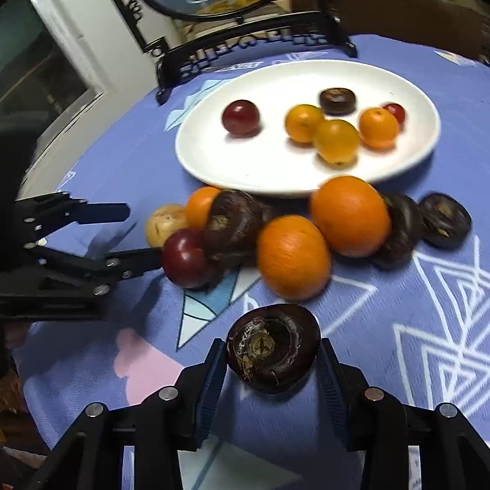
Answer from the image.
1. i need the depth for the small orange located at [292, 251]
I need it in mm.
125 millimeters
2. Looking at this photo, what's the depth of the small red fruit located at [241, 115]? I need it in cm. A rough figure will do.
20 centimeters
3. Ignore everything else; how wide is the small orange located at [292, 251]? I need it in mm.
37 millimeters
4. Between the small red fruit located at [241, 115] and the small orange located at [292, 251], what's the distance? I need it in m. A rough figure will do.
0.16 meters
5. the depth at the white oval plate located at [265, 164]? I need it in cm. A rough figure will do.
20 centimeters
